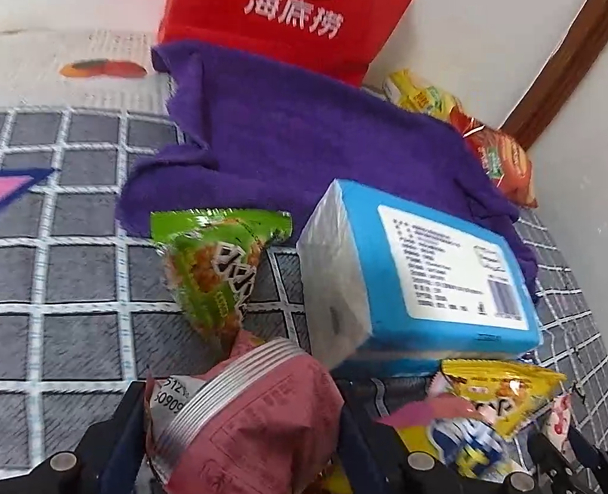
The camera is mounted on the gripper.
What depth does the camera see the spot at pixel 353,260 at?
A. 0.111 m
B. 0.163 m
B. 0.163 m
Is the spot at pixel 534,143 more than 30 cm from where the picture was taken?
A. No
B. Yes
B. Yes
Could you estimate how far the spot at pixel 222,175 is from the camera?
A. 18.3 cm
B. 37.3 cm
A. 18.3 cm
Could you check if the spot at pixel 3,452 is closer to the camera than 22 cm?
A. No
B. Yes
B. Yes
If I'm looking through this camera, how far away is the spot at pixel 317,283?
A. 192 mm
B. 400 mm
A. 192 mm
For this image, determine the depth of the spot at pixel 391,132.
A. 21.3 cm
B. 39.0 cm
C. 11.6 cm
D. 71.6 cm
B. 39.0 cm
